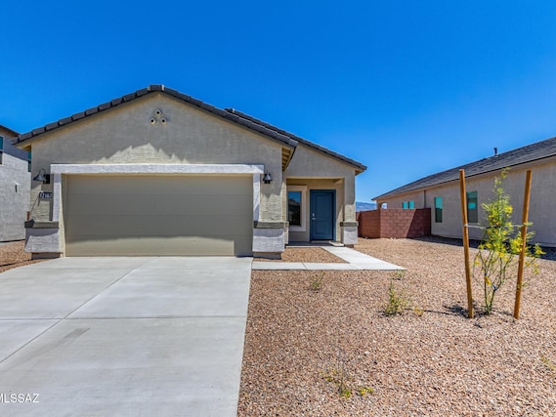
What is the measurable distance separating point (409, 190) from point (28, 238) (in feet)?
75.4

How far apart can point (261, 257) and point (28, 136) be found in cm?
755

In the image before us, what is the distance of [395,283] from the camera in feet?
20.1

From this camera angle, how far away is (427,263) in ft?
29.4

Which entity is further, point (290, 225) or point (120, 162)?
point (290, 225)

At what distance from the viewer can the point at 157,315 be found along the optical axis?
14.0ft

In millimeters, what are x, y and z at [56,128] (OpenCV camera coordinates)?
(-6428, -2319, 8184)

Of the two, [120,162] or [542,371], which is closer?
[542,371]

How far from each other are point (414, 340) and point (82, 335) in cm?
414

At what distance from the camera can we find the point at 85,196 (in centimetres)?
857

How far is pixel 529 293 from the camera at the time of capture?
5706 mm

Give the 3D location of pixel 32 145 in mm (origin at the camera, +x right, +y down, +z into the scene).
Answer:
(-7225, -1840, 8295)

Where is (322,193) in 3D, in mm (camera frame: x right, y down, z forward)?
(2131, -701, 14002)

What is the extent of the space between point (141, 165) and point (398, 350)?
7.91m

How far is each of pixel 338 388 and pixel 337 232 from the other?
11315 millimetres

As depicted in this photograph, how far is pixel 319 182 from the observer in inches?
543

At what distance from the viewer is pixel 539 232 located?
12.5 m

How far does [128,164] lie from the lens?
332 inches

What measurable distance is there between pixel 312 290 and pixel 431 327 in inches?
82.2

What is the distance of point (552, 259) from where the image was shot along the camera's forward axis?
9552 millimetres

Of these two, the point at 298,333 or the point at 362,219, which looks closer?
the point at 298,333

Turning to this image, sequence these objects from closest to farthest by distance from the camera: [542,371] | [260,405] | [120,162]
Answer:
1. [260,405]
2. [542,371]
3. [120,162]

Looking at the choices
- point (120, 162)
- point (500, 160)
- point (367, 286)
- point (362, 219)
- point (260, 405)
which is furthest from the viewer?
point (362, 219)
